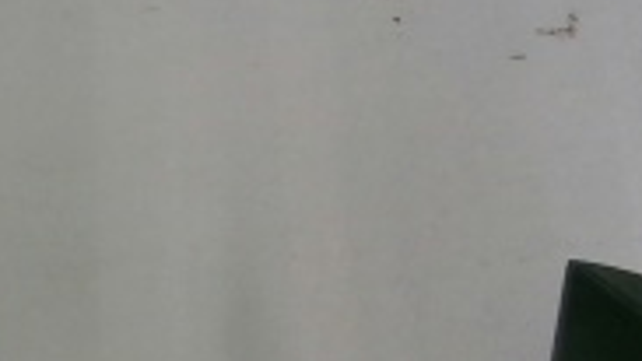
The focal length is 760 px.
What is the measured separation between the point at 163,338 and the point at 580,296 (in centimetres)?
14.6

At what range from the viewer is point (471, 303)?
0.768 ft

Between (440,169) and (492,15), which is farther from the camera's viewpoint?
(492,15)

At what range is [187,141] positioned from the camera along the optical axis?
9.46 inches

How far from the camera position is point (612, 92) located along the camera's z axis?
264 mm

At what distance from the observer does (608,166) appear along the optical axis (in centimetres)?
25.5

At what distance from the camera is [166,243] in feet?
0.749

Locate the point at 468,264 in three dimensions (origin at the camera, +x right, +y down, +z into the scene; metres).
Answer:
(0.044, 0.026, 0.238)

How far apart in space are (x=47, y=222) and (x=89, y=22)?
7.0cm

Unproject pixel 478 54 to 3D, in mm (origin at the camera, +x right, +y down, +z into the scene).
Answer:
(49, -40, 263)

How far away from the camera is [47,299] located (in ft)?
0.715

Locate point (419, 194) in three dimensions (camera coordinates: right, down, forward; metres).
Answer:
(0.029, 0.005, 0.244)

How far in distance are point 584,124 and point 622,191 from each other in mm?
24

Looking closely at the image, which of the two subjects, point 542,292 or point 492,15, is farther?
point 492,15

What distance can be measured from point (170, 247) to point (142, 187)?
0.070ft

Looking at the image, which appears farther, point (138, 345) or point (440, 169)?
point (440, 169)

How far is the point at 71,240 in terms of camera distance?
0.225m

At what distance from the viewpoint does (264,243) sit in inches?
9.15

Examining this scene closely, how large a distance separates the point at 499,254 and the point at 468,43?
71 millimetres

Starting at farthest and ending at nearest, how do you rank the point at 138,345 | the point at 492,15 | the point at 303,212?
the point at 492,15
the point at 303,212
the point at 138,345

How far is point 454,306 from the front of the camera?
0.765 ft

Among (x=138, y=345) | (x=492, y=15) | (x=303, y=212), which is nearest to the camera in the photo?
(x=138, y=345)

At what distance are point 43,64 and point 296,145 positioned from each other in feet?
0.284
